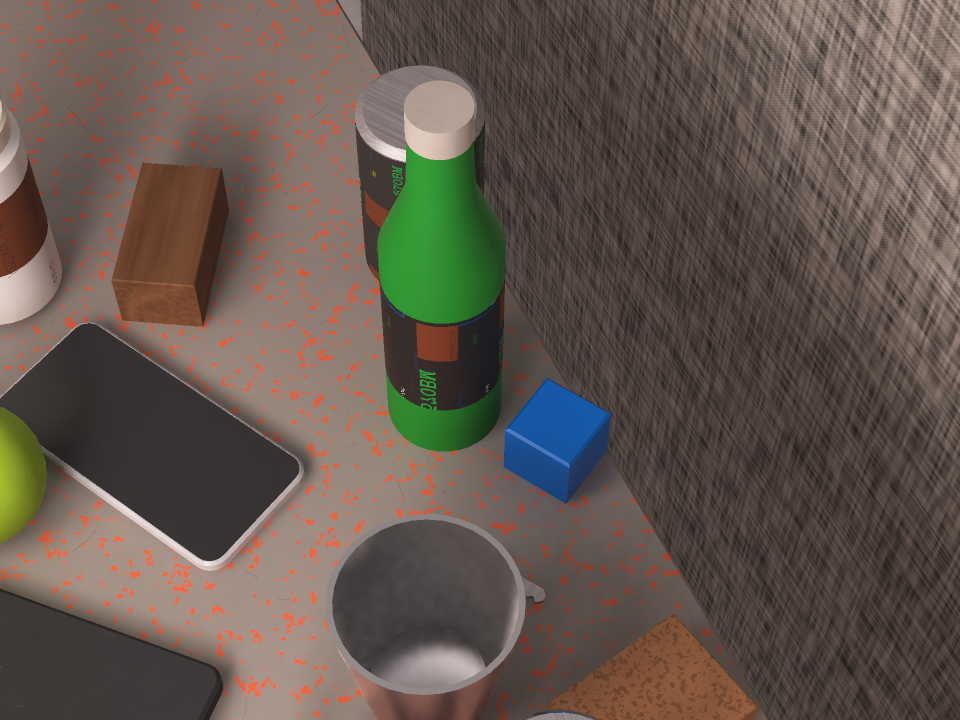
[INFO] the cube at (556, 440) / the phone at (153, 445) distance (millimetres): 209
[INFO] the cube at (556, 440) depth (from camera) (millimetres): 879
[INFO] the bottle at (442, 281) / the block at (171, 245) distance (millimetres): 210
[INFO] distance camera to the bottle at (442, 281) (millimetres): 802
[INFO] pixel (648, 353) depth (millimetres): 1588
